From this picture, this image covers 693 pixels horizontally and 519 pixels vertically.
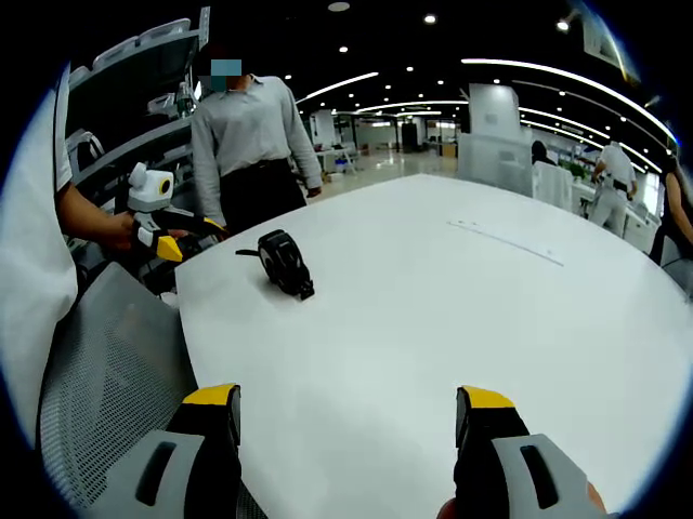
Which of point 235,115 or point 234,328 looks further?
point 235,115

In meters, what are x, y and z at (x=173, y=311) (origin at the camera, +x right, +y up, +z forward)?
(-0.327, -0.072, 0.332)

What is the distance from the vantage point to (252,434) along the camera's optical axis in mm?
157

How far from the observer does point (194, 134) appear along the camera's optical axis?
24.97 inches

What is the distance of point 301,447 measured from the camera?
0.488 feet

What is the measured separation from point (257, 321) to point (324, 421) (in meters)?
0.16

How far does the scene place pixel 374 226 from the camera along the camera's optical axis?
0.48m

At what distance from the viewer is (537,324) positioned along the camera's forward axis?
0.21 meters

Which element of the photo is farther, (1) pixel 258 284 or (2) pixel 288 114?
(2) pixel 288 114

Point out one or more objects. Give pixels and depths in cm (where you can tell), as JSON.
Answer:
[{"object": "grey mesh chair", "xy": [103, 380]}, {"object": "tape measure", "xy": [285, 260], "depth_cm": 32.6}]

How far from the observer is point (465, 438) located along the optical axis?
0.07 m

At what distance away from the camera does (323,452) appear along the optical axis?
144 mm

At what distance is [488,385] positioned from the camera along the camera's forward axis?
169mm

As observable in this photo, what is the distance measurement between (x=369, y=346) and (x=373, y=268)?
145 millimetres

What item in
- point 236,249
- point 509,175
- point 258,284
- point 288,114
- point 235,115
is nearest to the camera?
point 258,284

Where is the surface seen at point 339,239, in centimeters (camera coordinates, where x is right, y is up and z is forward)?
(-2.0, 6.7, 45.0)

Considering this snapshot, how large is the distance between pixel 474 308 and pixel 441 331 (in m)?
0.06

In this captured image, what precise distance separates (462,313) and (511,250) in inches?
8.14
